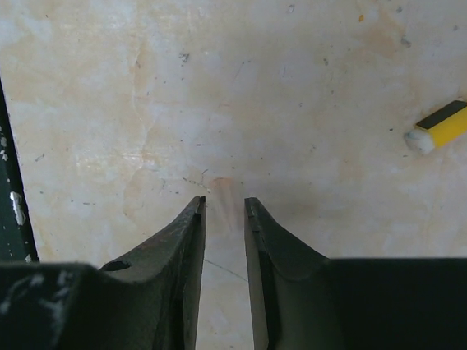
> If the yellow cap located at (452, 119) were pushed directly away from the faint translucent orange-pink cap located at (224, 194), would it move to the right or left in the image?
Right
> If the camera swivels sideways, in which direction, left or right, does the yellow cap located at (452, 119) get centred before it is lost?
Right
